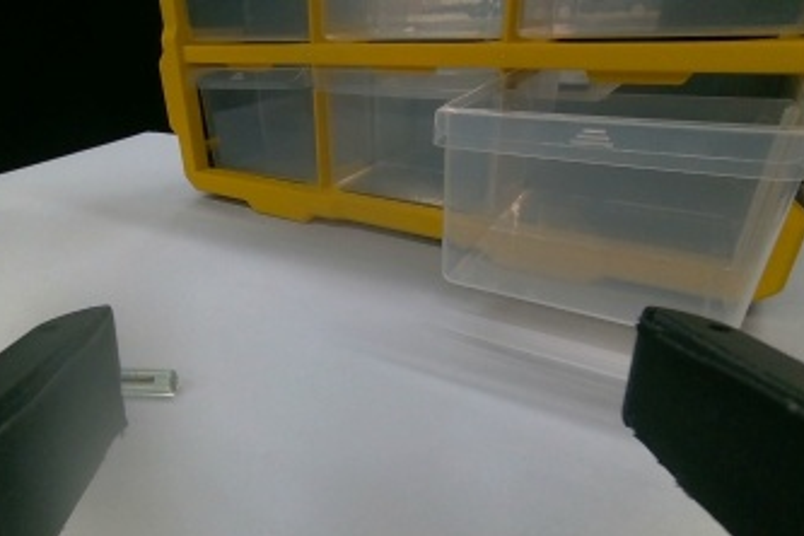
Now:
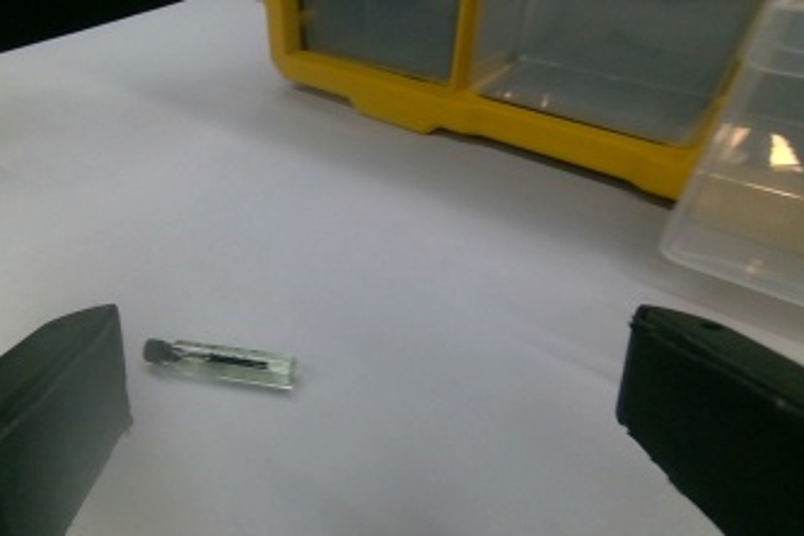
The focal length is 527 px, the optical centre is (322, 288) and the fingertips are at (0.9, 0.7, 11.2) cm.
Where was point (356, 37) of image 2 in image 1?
[256, 157]
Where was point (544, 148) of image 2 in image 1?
[390, 224]
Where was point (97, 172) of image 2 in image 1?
[37, 265]
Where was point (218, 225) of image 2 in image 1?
[133, 295]
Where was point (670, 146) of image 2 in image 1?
[473, 213]
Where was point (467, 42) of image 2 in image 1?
[327, 152]
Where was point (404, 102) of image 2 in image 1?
[287, 199]
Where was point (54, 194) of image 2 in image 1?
out of view
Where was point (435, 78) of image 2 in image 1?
[310, 180]
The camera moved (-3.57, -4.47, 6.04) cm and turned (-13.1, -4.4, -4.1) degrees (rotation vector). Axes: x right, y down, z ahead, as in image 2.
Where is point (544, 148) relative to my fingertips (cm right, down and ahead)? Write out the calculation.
Same point in image 1: (390, 224)
Lens distortion: small
Without the rotation = (390, 224) rotated by (13.1, 4.4, 4.1) degrees = (446, 101)
Disparity in x = 446 - 544 = -98 px
Pixels from centre = 446 - 322 = 124 px
Depth = (focal length · move right - pixels from centre · move ahead) / disparity = (527 · (-3.57) - 124 · 6.04) / (-98) = (-1881.39 - 748.96) / (-98) = -2630.35 / (-98) = 26.8 cm
Right of the camera = (x - centre x) · depth / focal length = (544 - 322) · 26.8 / 527 = 11.3 cm
Down from the camera = (y - centre y) · depth / focal length = (148 - 288) · 26.8 / 527 = -7.1 cm
Offset = (right, down, depth) - fingertips = (11.3, -7.1, 26.8) - (0.9, 0.7, 11.2) = (10.4, -7.8, 15.6) cm
Would the fingertips close on that exact spot? no
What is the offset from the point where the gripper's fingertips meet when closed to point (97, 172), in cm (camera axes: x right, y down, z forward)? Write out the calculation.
Same point in image 1: (37, 265)
Lens distortion: small
Without the rotation = (37, 265) rotated by (13.1, 4.4, 4.1) degrees = (84, 125)
Disparity in y = 125 - 172 = -47 px
Pixels from centre = 125 - 288 = -163 px
Depth = (focal length · move down - pixels from centre · move ahead) / disparity = (527 · (-4.47) - (-163) · 6.04) / (-47) = (-2355.69 - (-984.52)) / (-47) = -1371.17 / (-47) = 29.2 cm
Right of the camera = (x - centre x) · depth / focal length = (97 - 322) · 29.2 / 527 = -12.5 cm
Down from the camera = (y - centre y) · depth / focal length = (172 - 288) · 29.2 / 527 = -6.4 cm
Offset = (right, down, depth) - fingertips = (-12.5, -6.4, 29.2) - (0.9, 0.7, 11.2) = (-13.4, -7.1, 18.0) cm
Would the fingertips close on that exact spot? no
